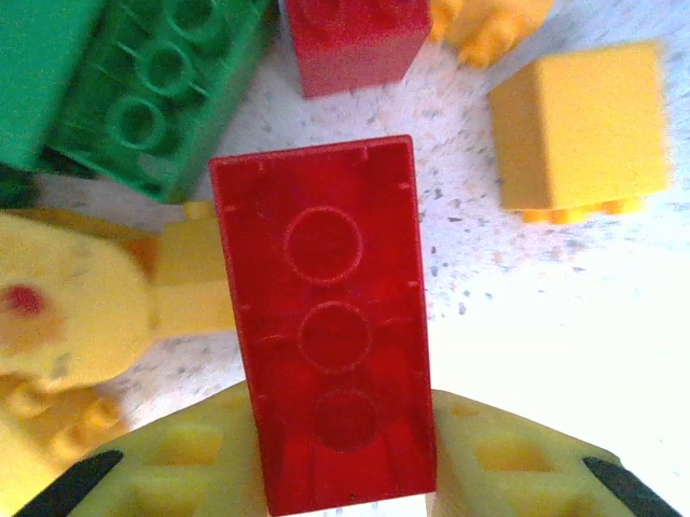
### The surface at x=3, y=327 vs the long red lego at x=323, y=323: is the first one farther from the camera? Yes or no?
Yes.

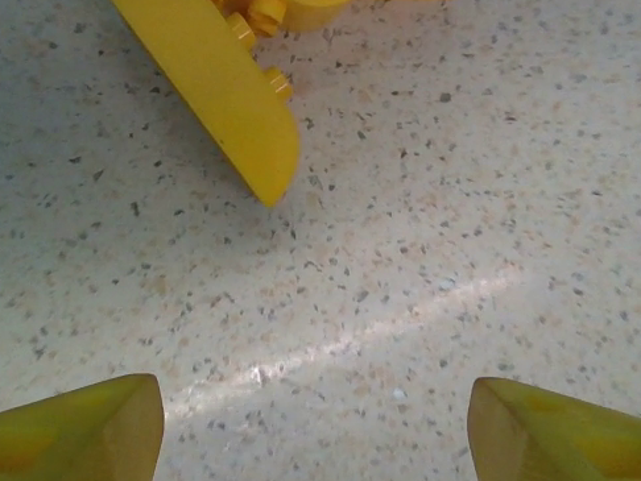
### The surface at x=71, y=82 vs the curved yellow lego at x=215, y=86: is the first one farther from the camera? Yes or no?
Yes.

